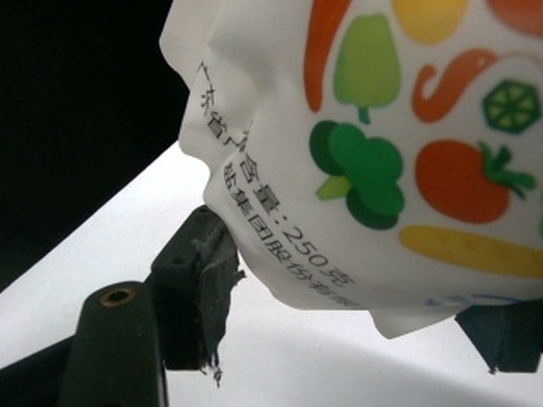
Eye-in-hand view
Input: Give me the direct distance from the spot at pixel (x=55, y=219) to the spot at pixel (x=138, y=99). Answer in millimeters. Number only.
Output: 394
Input: From where this photo was taken, how far away is the soft white pouch near (x=455, y=128) in millimeters? Number only. Don't guess: give 'None' if it isn't shown.
Output: 44
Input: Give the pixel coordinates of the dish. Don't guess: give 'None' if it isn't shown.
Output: None
Input: From this vantage point, how far off is the spot at pixel (x=4, y=195) in millimeters? Number only.
Output: 895
